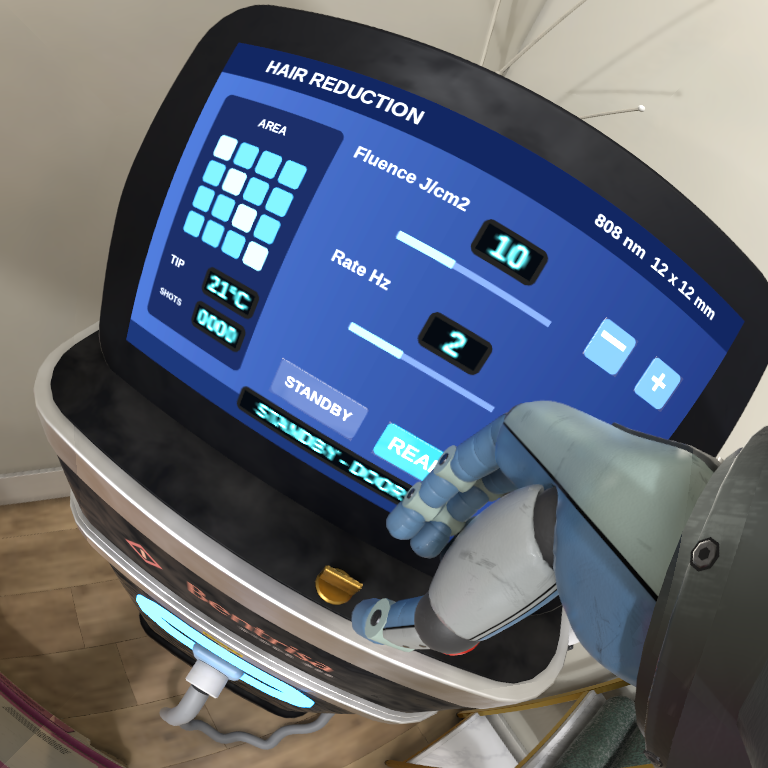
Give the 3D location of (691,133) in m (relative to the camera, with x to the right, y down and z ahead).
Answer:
(0.501, -0.408, 0.414)

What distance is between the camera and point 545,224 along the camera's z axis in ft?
0.538

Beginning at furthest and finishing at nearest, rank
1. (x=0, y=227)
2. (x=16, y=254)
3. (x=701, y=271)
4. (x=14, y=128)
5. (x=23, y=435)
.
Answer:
(x=23, y=435)
(x=16, y=254)
(x=0, y=227)
(x=14, y=128)
(x=701, y=271)

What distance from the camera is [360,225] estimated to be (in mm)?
183

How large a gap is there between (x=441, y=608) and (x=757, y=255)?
0.664 m

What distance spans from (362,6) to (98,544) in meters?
0.851

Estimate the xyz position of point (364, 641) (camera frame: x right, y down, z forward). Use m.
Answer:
(-0.011, 0.149, 0.197)

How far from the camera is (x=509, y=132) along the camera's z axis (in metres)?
0.154

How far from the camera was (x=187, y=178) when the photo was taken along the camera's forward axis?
7.55 inches

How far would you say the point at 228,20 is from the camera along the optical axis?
0.155m

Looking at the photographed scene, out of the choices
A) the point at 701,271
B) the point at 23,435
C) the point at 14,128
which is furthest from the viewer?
the point at 23,435

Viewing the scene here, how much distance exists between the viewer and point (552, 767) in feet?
1.356

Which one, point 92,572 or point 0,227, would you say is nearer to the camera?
point 0,227

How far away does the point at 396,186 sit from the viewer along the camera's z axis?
173mm

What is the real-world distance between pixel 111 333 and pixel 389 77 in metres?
0.246

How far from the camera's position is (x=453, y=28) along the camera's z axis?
54.1cm

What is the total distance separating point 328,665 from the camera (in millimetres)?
251

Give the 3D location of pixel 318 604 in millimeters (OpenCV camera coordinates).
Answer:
(-38, 127, 202)

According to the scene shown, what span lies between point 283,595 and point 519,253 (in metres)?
0.220

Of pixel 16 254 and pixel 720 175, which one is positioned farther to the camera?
pixel 16 254

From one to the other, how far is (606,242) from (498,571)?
0.161 metres

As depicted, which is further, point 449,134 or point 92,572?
point 92,572

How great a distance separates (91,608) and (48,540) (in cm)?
24.9
